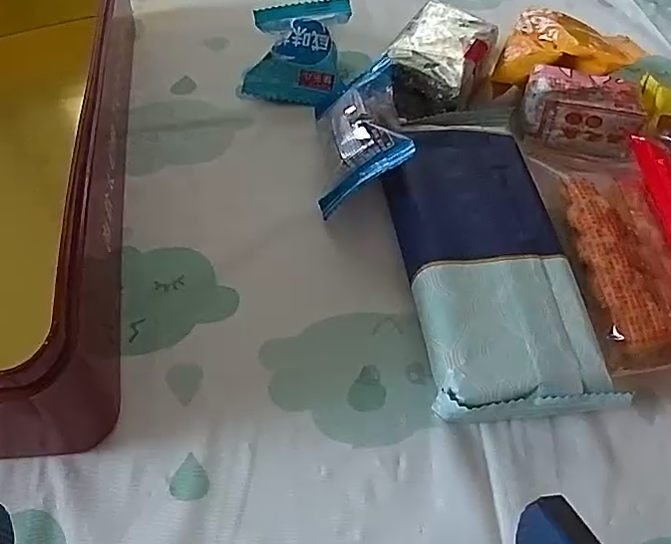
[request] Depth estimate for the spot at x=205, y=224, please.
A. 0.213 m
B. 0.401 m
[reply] A
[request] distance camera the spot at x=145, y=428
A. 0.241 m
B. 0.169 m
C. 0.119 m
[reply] B
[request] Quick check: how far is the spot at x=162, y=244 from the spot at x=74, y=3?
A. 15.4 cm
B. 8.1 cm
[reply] A
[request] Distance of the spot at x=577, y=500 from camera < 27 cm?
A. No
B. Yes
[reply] B
